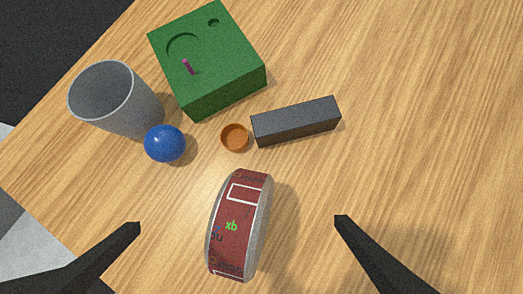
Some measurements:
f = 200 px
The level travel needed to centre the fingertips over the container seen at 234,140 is 9.2 centimetres.
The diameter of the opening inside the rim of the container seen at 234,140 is 3.0 centimetres.
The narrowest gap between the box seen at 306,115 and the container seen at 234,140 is 0.7 centimetres.
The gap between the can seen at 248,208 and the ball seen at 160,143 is 7.3 centimetres.
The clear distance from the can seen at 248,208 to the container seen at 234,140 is 3.5 centimetres.
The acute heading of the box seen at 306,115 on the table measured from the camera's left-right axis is 13 deg.
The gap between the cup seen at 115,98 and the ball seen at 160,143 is 1.2 centimetres.
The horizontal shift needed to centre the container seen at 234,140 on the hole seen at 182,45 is 12.3 centimetres.
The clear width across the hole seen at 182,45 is 4.1 centimetres.
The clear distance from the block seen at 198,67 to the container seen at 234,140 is 3.0 centimetres.
